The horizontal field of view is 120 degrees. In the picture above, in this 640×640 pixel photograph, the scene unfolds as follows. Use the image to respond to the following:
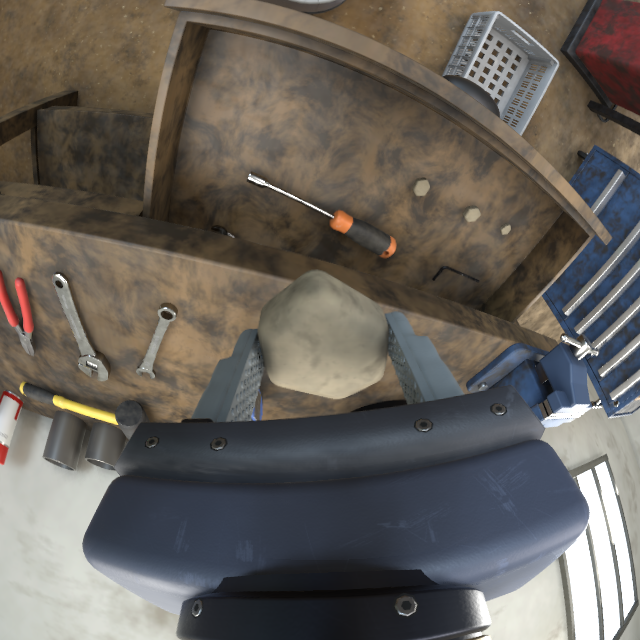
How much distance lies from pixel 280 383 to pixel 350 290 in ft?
0.20

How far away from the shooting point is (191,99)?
26.8cm

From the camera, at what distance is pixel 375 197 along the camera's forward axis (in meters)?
0.39

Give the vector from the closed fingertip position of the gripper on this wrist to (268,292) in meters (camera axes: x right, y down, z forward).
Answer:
(-0.052, -0.036, 0.131)

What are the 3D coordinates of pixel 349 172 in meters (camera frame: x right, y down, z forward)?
(0.038, -0.189, 0.361)

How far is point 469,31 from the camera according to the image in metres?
0.59

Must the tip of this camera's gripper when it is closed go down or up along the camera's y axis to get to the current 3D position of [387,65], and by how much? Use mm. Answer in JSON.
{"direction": "up", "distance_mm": 216}

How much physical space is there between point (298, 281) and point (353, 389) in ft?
0.21

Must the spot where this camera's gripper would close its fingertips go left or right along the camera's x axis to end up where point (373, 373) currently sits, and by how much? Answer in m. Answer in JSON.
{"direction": "right", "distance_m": 0.025}

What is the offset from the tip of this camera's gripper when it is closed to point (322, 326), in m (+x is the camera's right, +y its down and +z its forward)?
(-0.001, -0.006, -0.033)

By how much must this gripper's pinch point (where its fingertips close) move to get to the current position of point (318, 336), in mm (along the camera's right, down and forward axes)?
(-3, -2, -29)

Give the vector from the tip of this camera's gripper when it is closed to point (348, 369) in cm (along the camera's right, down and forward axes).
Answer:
(1.2, 1.5, -1.5)

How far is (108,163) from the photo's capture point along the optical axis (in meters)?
0.69

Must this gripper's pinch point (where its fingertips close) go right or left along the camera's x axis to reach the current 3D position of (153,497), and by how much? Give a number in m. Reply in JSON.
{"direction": "left", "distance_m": 0.039}

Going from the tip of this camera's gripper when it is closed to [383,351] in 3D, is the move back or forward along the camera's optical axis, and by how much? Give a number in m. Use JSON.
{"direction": "back", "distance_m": 0.018}

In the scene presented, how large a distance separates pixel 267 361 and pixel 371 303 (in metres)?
0.06

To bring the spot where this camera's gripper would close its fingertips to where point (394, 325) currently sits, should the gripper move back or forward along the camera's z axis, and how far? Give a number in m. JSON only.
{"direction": "back", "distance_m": 0.020}

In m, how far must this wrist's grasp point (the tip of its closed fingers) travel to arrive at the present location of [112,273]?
0.24

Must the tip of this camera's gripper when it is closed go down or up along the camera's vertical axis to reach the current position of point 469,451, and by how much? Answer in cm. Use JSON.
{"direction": "down", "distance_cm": 2.0}

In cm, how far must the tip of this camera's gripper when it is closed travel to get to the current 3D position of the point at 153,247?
18.9
